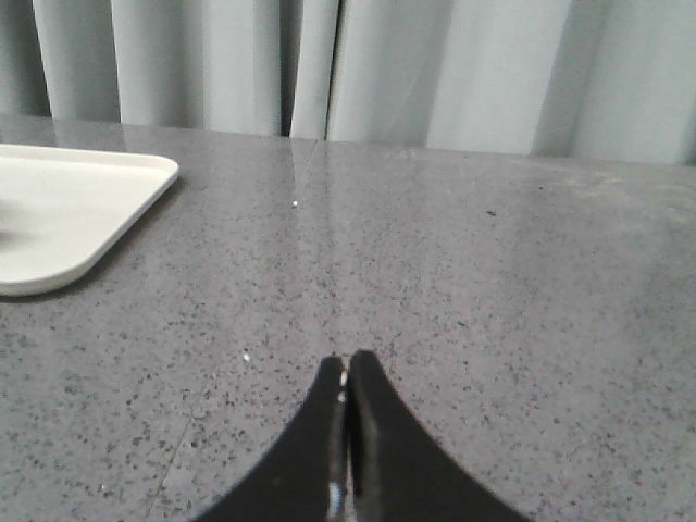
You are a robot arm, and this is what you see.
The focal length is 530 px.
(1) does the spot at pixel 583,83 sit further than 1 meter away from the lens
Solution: No.
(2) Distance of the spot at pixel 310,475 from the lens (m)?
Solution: 0.070 meters.
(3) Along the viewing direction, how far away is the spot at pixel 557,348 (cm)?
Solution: 27.8 centimeters.
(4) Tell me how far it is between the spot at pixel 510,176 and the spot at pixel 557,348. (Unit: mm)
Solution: 290 millimeters.
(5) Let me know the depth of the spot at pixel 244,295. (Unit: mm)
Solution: 306 millimeters.
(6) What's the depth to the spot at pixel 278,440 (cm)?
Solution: 8.0 centimeters.
